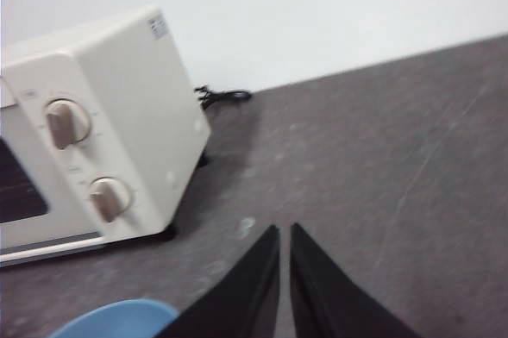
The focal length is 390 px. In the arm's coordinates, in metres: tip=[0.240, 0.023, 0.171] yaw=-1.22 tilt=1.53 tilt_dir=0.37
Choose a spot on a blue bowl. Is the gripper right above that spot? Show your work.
Blue bowl: at (134, 320)
Going straight down, the gripper lands: below the image
Error right in the image ~ -0.131 m
Error up in the image ~ 0.084 m
Image right, in the arm's axes = (cos(yaw), sin(yaw)) = (cos(-1.22), sin(-1.22)) = (0.344, -0.939)
Image up, in the arm's axes = (-sin(yaw), cos(yaw)) = (0.939, 0.344)
Move = error right * image right + error up * image up = -0.131 * (0.344, -0.939) + 0.084 * (0.939, 0.344) = (0.034, 0.152) m
Goal = tip + move = (0.240, 0.023) + (0.034, 0.152) = (0.274, 0.175) m
Distance to move = sqrt(0.034**2 + 0.152**2) = 0.156 m
Lined up (within 0.02 m)? 0.156 >= 0.02, so no
